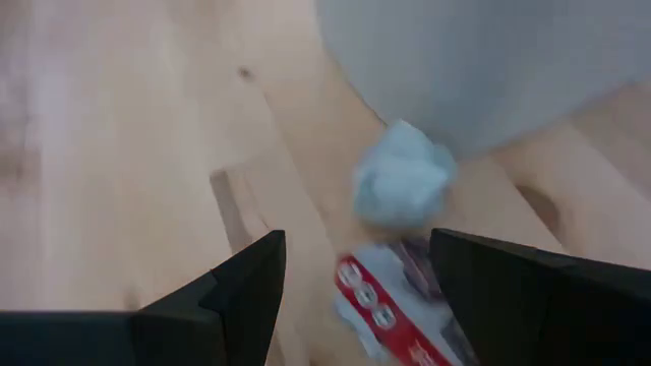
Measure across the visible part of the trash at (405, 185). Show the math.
Actual size ≈ 3.5 cm
Edges: (364, 158), (439, 208)
Apparent size = √((439 - 364)² + (208 - 158)²) = 90 px
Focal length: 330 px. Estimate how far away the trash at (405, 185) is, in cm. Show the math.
Distance = focal length × actual size / apparent size = 330 × 3.5 / 90 = 12.8 cm
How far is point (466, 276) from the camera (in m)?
0.085
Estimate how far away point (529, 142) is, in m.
0.159
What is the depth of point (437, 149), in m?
0.125
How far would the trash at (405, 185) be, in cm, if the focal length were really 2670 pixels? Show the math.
Distance = focal length × actual size / apparent size = 2670 × 3.5 / 90 = 103.8 cm
